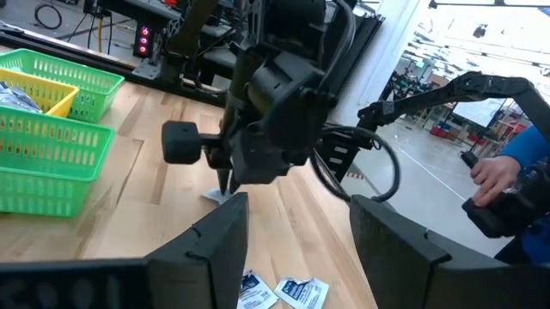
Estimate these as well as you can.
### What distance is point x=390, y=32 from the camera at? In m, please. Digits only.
3.214

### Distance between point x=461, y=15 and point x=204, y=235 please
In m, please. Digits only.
3.874

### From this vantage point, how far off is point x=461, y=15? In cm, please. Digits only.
299.0

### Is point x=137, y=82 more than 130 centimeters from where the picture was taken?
no

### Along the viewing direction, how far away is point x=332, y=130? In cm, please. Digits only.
83.7

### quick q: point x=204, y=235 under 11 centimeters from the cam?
yes

